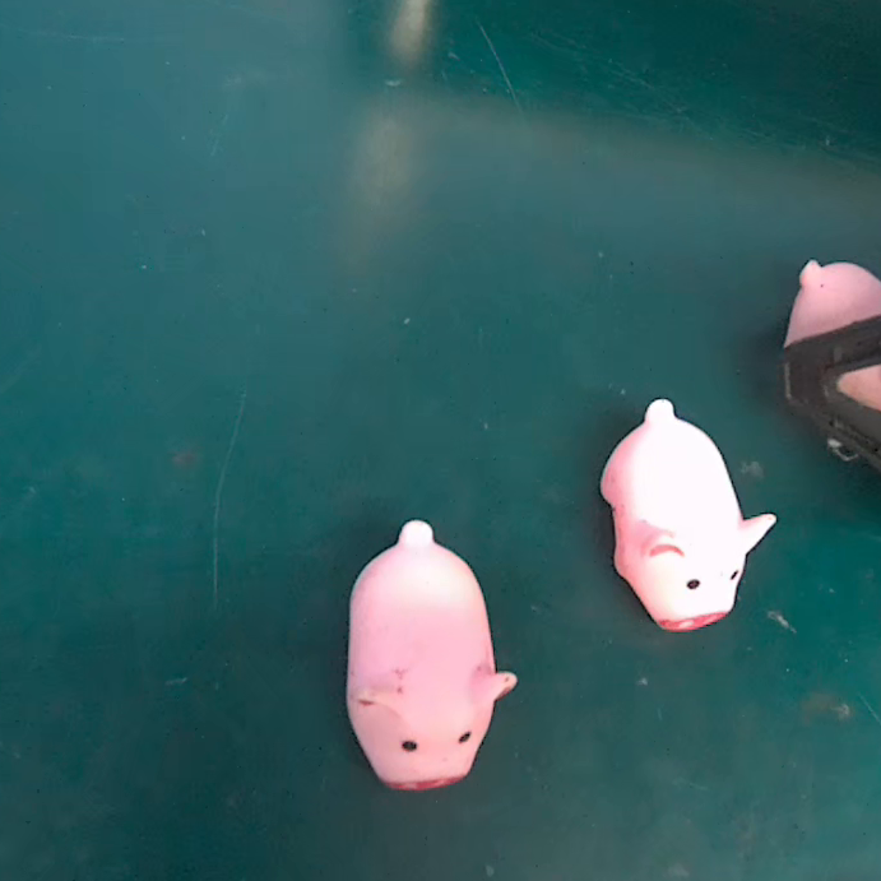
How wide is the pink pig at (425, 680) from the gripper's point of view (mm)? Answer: 30 mm
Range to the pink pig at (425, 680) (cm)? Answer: 17.0 cm
